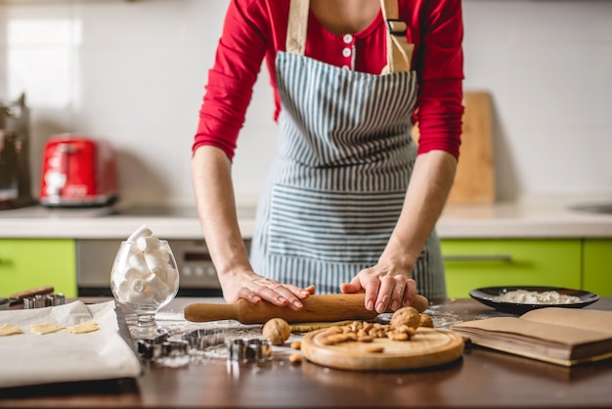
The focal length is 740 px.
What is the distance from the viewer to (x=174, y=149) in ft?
8.45

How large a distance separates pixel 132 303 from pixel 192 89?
64.9 inches

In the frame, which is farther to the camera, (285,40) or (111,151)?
(111,151)

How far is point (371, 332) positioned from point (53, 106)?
198 centimetres

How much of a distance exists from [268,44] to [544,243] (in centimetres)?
101

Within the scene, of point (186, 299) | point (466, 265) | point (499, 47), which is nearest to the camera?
point (186, 299)

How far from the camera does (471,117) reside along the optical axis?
8.13 feet

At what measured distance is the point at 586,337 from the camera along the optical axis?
0.88 metres

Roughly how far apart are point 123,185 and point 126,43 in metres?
0.49

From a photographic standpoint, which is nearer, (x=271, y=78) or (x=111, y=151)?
(x=271, y=78)

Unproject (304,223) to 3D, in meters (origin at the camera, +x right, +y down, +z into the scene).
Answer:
(0.00, 0.04, 1.54)

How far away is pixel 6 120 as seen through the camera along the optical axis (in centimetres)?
239

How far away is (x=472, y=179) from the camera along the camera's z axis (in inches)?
97.3

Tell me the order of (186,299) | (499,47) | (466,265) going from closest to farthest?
(186,299)
(466,265)
(499,47)

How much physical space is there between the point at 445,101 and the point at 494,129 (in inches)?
44.5

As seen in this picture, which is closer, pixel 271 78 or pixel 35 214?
pixel 271 78

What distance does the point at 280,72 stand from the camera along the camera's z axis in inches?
58.7

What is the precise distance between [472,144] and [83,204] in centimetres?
129

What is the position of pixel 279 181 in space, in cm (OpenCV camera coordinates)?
(-6, -5, 159)

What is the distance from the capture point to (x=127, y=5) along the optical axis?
2553mm

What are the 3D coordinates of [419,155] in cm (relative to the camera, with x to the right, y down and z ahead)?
(22, -10, 145)

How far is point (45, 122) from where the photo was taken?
2.61 m

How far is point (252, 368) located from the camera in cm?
86
